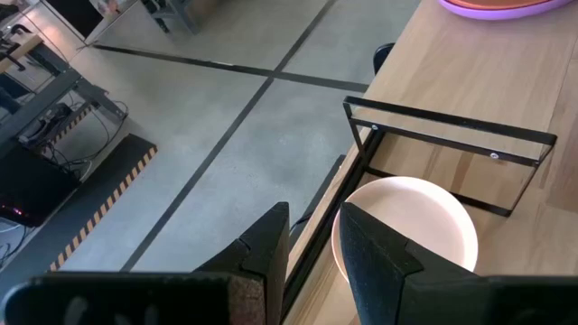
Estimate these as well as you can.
forward end effector travel left to the off-white plate near (406, 201): 0.300 m
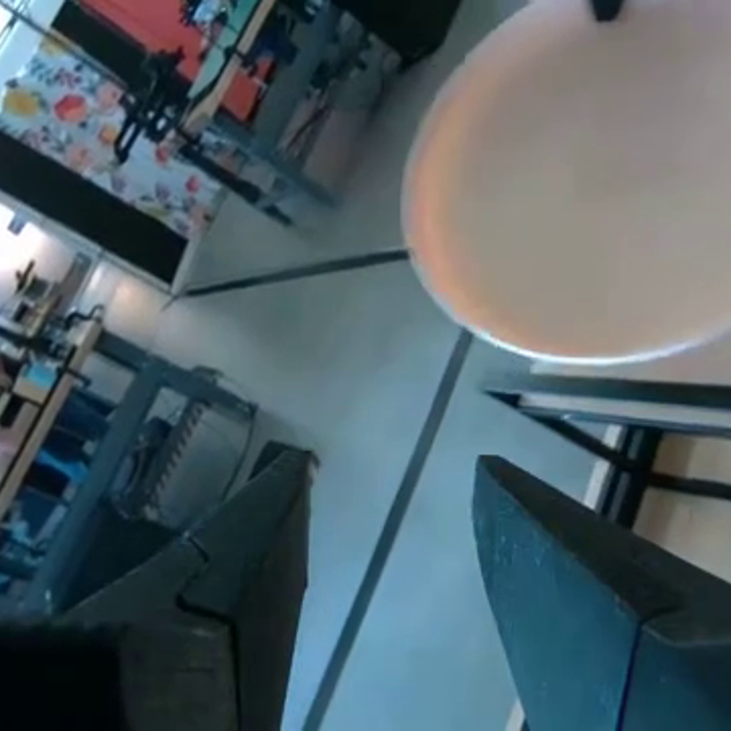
forward end effector travel left to the off-white plate near (652, 153): 0.193 m
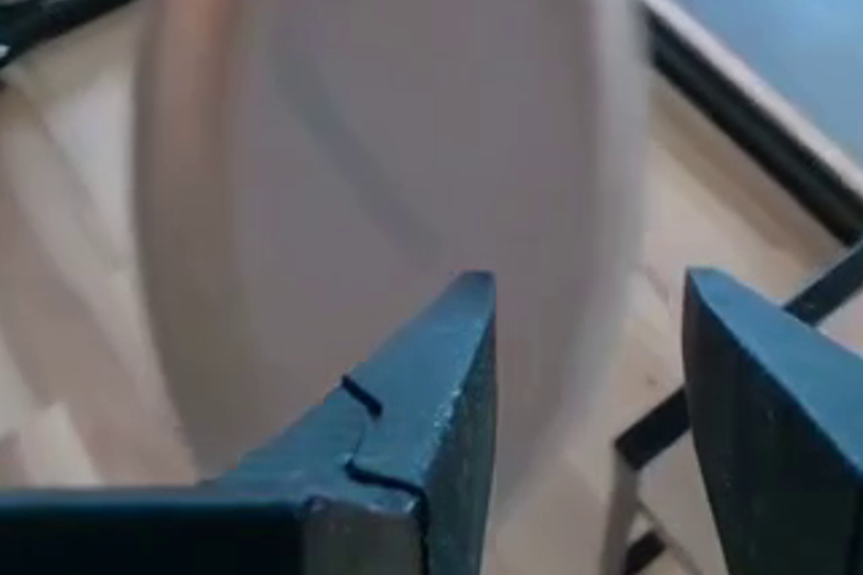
forward end effector travel left to the off-white plate near (392, 76): 0.092 m
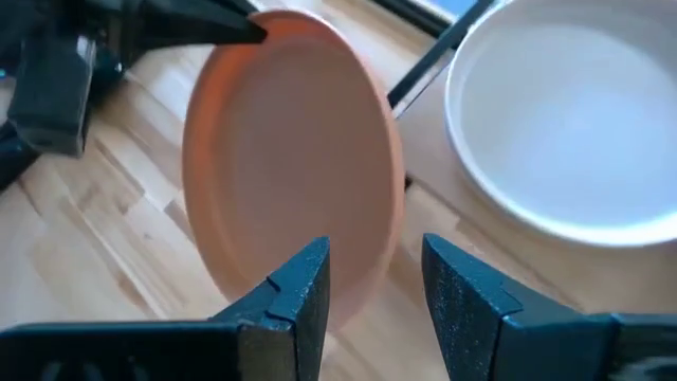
forward end effector travel left to the off-white plate near (561, 102): 0.167 m
